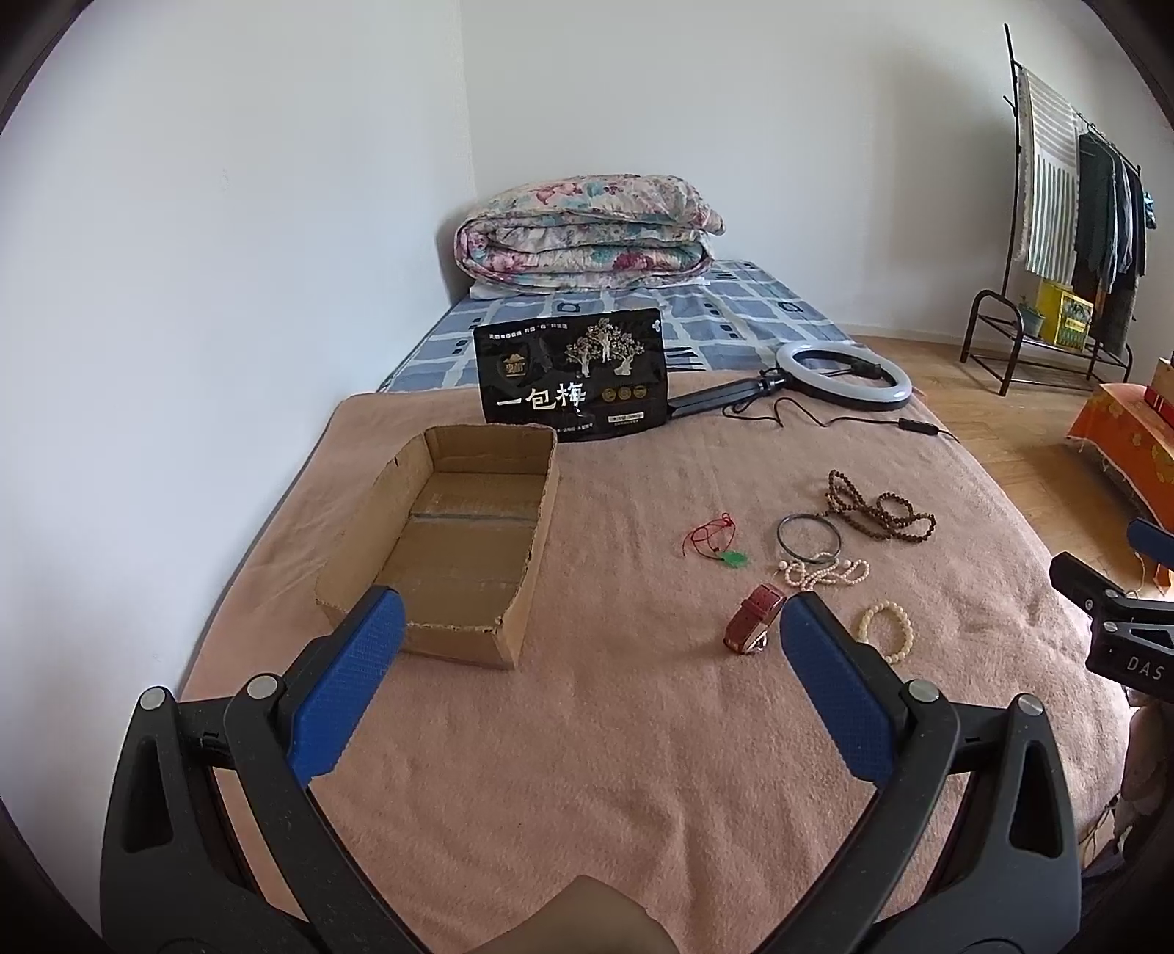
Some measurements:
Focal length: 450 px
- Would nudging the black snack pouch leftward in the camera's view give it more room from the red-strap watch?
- Yes.
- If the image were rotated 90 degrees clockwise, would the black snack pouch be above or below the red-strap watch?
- Above.
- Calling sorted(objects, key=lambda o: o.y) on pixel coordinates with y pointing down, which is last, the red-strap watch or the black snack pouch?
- The red-strap watch.
